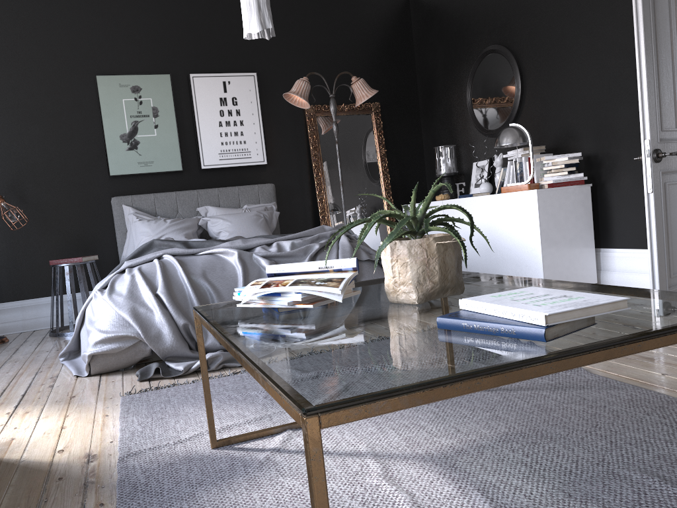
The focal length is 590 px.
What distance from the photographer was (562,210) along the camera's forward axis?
4825 millimetres

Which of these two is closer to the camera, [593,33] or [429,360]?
[429,360]

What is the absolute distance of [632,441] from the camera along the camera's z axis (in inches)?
76.4

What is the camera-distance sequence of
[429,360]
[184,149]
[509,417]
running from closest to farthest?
[429,360], [509,417], [184,149]

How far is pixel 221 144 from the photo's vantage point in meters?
6.67

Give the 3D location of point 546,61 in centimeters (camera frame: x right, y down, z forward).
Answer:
(190, -186, 535)

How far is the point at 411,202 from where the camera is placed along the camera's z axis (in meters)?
1.76

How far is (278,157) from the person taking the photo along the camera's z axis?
22.8 feet

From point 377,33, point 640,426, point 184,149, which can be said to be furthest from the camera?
point 377,33

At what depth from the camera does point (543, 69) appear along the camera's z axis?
5.40 m

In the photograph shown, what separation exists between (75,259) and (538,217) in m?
4.21

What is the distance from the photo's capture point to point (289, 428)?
7.80 ft

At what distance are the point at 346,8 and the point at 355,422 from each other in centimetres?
610

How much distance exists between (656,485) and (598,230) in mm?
3762

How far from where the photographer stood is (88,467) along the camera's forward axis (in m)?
2.25

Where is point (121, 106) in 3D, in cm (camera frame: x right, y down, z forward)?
(-232, -171, 628)

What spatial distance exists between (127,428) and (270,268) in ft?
3.87

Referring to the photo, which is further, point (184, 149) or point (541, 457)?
point (184, 149)

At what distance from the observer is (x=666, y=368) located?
8.77ft

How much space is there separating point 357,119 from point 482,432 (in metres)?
5.65

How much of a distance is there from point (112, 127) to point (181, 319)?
3.43m

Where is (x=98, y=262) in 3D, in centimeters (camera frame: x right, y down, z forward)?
(-259, -3, 632)

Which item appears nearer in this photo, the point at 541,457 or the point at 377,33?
the point at 541,457
